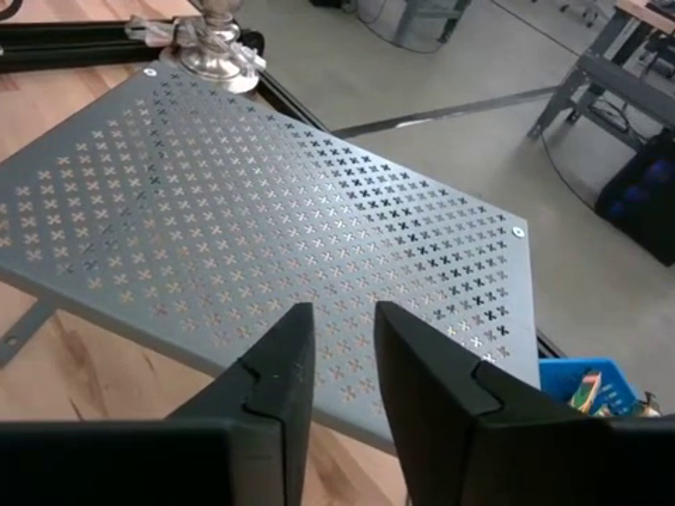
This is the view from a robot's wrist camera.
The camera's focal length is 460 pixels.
closer: the spot at pixel (x=411, y=156) or the spot at pixel (x=228, y=86): spot at pixel (x=228, y=86)
the spot at pixel (x=48, y=255) camera range (m): 0.213
the spot at pixel (x=543, y=411) depth estimate (m): 0.062
3D dist the spot at pixel (x=228, y=86) to the spot at pixel (x=48, y=255) (m): 0.409
Distance (the spot at pixel (x=411, y=156), the spot at pixel (x=485, y=127)) (m): 0.798
sensor-to-spot at pixel (x=485, y=127) distance (m): 2.968
camera proximity the spot at pixel (x=6, y=271) vs the spot at pixel (x=606, y=271): spot at pixel (x=6, y=271)
true distance the spot at pixel (x=606, y=271) to the spot at pixel (x=6, y=271) (m): 2.607
